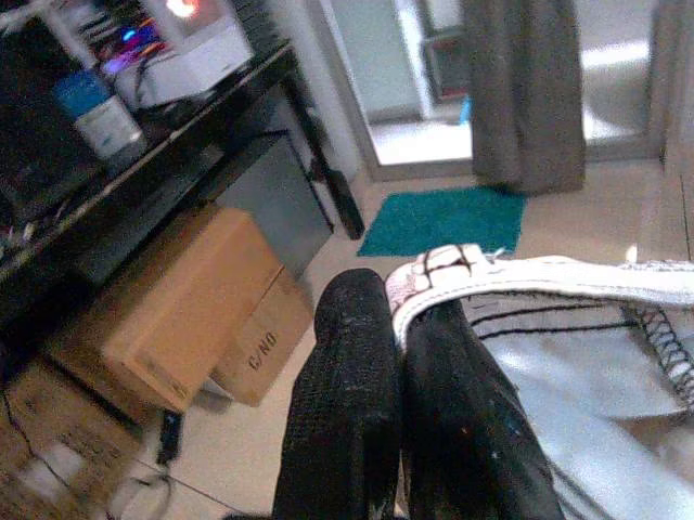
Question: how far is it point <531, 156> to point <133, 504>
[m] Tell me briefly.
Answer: 1.287 metres

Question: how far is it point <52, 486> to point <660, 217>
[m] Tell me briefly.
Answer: 1.533 metres

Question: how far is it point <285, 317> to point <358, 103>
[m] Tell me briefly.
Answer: 0.791 metres

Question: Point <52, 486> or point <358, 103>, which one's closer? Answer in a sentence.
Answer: Point <52, 486> sits closer.

